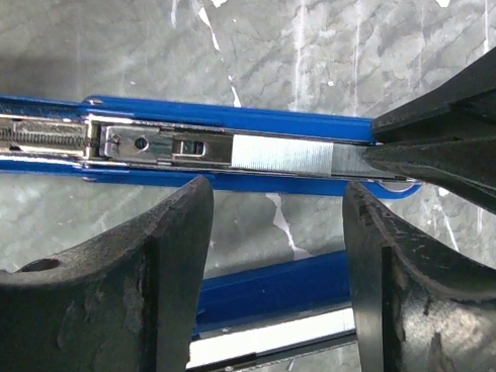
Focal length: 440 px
### Point to the silvery staples, then give the depth in cm.
(282, 152), 16 centimeters

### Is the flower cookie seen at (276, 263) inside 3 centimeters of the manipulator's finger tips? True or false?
There isn't a flower cookie in this view.

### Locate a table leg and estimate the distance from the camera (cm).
The camera can't see the table leg from here.

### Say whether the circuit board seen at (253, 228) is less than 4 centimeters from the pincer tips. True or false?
I can't spot any circuit board.

